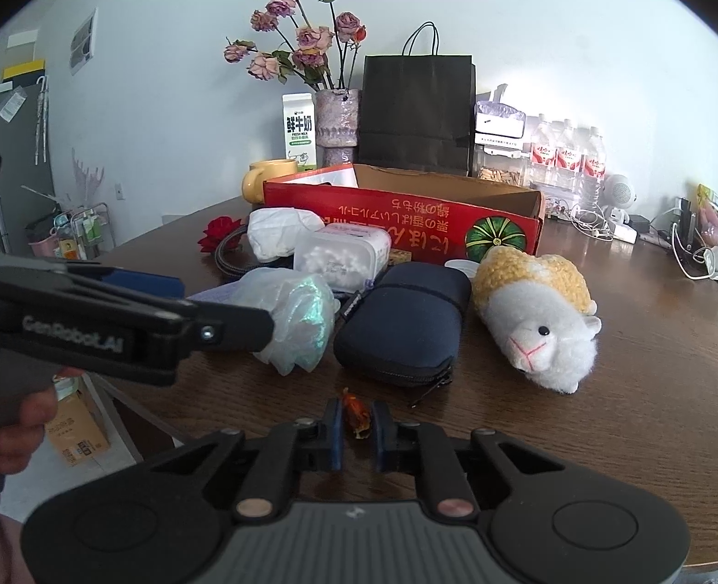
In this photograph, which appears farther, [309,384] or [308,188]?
[308,188]

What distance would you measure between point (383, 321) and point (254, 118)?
1011 millimetres

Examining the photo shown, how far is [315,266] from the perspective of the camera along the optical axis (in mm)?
265

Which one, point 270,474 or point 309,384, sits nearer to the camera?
point 270,474

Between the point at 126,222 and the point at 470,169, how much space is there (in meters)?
1.664

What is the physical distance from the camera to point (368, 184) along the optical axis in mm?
588

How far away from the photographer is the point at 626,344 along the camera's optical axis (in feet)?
0.744

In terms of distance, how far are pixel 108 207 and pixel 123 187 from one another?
0.832ft

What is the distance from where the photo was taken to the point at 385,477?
138mm

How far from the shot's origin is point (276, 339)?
173 mm

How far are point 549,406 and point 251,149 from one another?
109.3cm

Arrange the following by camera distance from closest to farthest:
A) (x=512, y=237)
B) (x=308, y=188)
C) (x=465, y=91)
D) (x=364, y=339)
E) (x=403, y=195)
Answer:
(x=364, y=339) < (x=512, y=237) < (x=403, y=195) < (x=308, y=188) < (x=465, y=91)

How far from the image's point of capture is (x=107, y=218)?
1515 mm

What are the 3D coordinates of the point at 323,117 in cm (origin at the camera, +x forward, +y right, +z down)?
(74.4, -8.2, -42.1)

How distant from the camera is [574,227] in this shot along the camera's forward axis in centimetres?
57.5

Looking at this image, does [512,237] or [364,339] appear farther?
[512,237]

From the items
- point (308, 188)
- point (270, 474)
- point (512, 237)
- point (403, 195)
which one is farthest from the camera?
point (308, 188)

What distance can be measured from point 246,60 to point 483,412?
1.159 m

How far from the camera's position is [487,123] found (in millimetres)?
598

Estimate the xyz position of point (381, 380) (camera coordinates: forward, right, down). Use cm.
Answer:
(19.6, 1.3, 5.2)

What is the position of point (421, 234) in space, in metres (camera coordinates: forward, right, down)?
(0.341, 0.063, -0.058)

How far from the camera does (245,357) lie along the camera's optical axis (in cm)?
21.4

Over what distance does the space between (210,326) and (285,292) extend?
6.6cm
